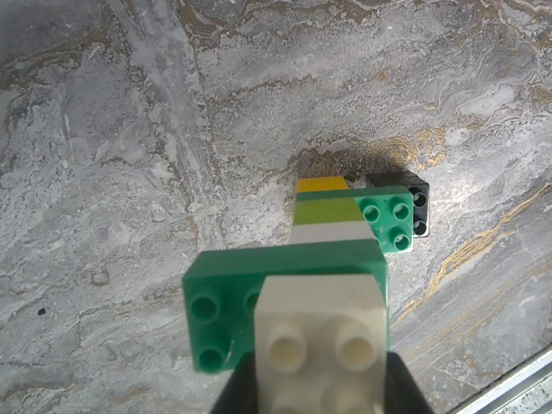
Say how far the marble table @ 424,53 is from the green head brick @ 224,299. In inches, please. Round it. About 8 inches
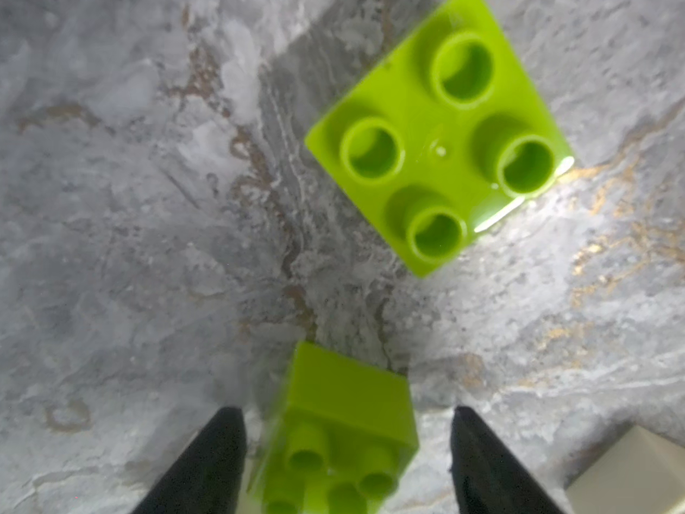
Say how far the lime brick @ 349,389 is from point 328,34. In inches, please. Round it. About 3 inches
